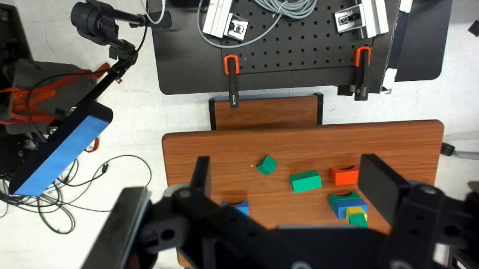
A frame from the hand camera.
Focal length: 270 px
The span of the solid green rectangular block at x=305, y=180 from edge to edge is 4 centimetres.
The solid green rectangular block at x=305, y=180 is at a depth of 59 centimetres.
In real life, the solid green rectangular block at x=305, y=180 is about 6 centimetres long.
